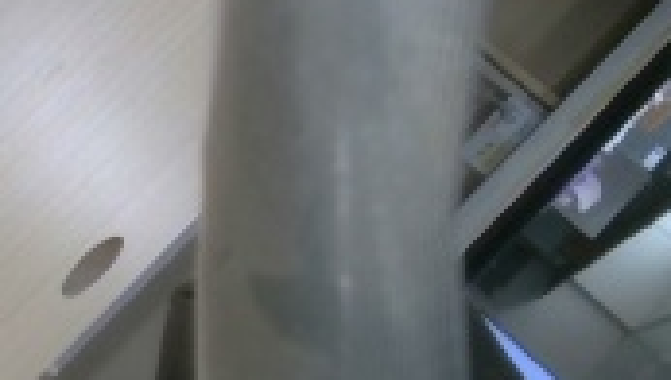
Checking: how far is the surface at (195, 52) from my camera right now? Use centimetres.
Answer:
41.3 centimetres or so.
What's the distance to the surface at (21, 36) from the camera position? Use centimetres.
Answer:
That's 29.5 centimetres.
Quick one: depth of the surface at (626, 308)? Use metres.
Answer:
The depth is 4.068 metres.
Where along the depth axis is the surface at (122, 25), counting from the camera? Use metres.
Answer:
0.344 metres from the camera.
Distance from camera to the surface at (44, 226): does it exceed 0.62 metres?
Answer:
No
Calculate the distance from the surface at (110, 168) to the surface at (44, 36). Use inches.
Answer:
Around 5.3 inches.
